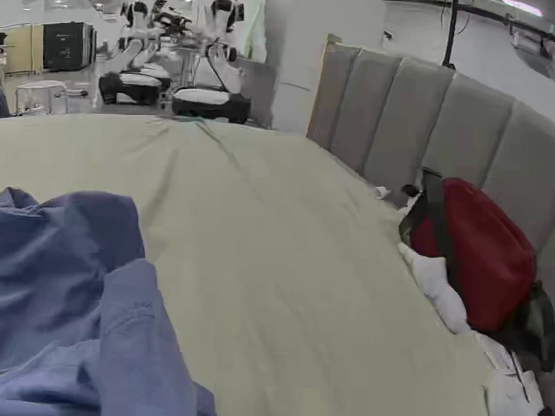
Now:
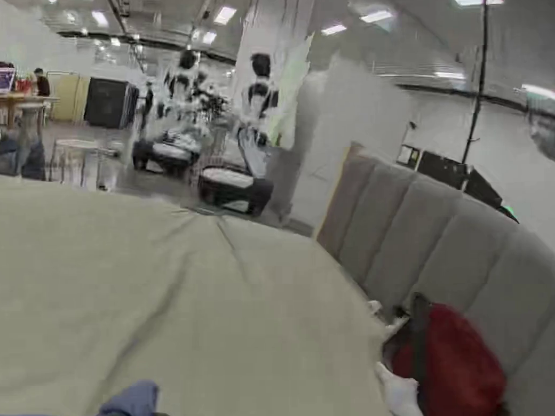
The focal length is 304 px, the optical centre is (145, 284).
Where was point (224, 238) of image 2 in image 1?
[209, 136]
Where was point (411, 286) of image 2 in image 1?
[417, 165]
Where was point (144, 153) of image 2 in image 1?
[112, 86]
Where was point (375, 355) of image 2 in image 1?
[394, 236]
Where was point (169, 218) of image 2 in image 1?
[148, 127]
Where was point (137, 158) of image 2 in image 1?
[105, 92]
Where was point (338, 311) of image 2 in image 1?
[343, 196]
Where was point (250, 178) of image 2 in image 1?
[226, 95]
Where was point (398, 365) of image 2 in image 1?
[421, 244]
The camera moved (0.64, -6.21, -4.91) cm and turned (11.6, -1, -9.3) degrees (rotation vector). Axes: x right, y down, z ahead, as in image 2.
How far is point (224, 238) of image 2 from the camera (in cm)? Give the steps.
Match in image 1: (209, 136)
Lens distortion: too large to triangulate
Estimated depth ≈ 78.3 cm
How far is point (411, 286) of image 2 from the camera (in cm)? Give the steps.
Match in image 1: (417, 165)
Lens distortion: too large to triangulate
Estimated depth ≈ 51.1 cm
